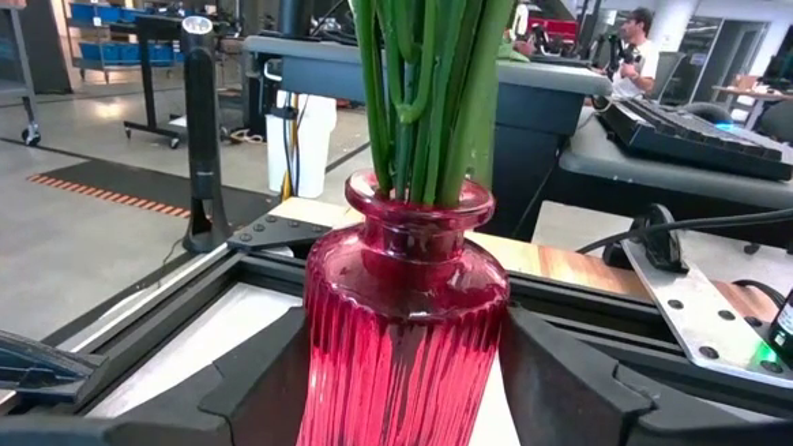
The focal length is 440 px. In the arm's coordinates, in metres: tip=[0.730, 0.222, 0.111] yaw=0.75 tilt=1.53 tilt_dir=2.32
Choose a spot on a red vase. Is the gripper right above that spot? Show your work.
Red vase: pixel (401, 356)
Where the gripper would land: (401, 326)
Error right in the picture ≈ -0.001 m
Error up in the picture ≈ -0.014 m
Picture right, in the arm's axes = (cos(yaw), sin(yaw)) = (cos(0.75), sin(0.75)) = (0.732, 0.682)
Picture up, in the arm's axes = (-sin(yaw), cos(yaw)) = (-0.682, 0.732)
Move = error right × picture right + error up × picture up = -0.001 × (0.732, 0.682) + (-0.014) × (-0.682, 0.732) = (0.009, -0.011) m
New position = tip + move = (0.730, 0.222) + (0.009, -0.011) = (0.739, 0.211) m
Distance to move = √(0.009² + (-0.011)²) = 0.014 m
Lined up (within 0.02 m)? 0.014 < 0.02, so yes
